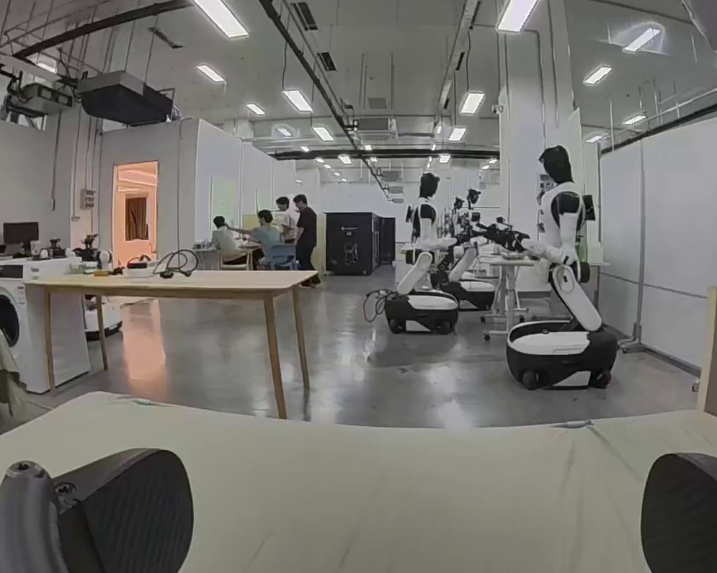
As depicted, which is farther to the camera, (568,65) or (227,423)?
(568,65)

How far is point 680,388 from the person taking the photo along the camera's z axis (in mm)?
1966

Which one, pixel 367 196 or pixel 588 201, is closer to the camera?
pixel 588 201

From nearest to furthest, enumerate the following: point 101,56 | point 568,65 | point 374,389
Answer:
1. point 374,389
2. point 568,65
3. point 101,56

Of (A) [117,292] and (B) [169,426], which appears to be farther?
(A) [117,292]

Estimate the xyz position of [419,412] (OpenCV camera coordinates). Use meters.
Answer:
(0.329, 0.708, 2.207)

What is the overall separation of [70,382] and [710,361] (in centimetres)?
344.4

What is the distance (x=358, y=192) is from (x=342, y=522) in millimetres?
7698

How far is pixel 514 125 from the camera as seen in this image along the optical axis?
532.4 cm

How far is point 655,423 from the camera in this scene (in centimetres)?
87.3

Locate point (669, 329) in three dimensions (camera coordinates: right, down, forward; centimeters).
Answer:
(226.0, 35.2, 239.6)

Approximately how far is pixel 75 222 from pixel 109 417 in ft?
23.444

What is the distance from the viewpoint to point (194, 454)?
2.972ft

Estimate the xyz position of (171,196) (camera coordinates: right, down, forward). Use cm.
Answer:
(-338.0, -154.9, 676.0)

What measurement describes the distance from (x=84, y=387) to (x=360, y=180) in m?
6.686

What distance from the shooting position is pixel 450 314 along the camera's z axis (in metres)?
3.726

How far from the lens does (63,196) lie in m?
6.259

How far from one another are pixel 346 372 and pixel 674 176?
282.6 centimetres

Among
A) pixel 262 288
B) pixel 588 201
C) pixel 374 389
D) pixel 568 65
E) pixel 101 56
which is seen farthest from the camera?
pixel 101 56

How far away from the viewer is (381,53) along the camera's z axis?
7447mm

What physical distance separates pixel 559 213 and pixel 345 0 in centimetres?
596.4

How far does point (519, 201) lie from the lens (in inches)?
213.77

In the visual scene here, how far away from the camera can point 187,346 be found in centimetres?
367.3
